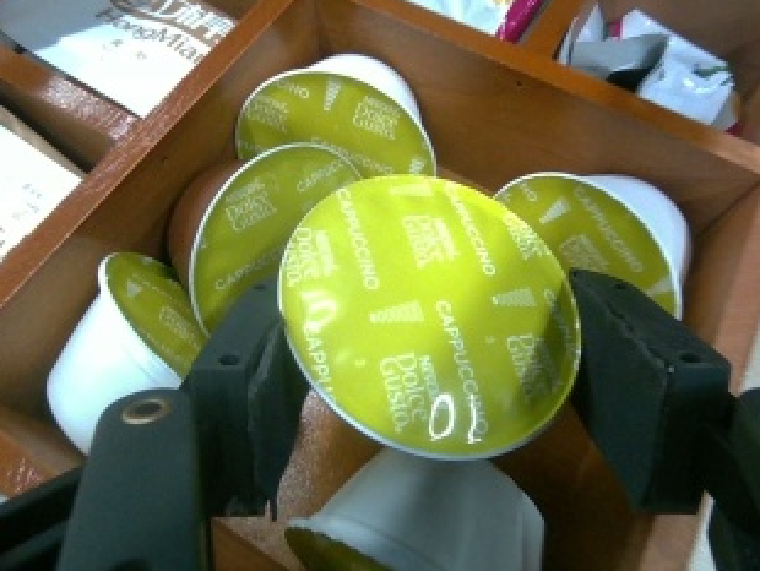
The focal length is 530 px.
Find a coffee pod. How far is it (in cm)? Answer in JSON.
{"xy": [430, 515], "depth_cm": 9.0}
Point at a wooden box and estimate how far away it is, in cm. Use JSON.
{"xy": [523, 118], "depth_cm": 13.8}
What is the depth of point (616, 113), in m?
0.12
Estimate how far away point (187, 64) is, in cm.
14.1
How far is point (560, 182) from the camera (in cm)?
11.8
